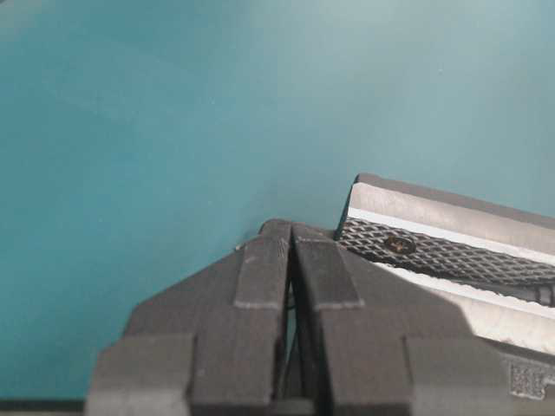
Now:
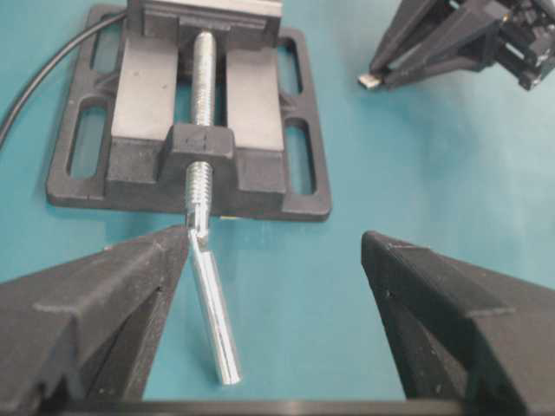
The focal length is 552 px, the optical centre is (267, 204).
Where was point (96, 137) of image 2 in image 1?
out of view
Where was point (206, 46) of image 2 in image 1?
out of view
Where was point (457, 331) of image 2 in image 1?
on the gripper
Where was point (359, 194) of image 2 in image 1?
out of view
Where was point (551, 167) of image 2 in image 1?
out of view
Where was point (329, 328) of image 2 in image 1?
out of view
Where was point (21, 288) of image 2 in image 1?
on the gripper
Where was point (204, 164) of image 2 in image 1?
out of view
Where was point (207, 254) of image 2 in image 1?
out of view
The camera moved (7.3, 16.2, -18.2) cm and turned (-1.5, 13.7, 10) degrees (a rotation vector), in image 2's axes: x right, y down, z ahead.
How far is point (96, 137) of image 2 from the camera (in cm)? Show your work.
In image 1: out of view, so can't triangulate
Estimated depth ~ 34.5 cm
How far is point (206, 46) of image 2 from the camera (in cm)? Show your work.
In image 1: out of view, so can't triangulate
Estimated depth ~ 35.7 cm
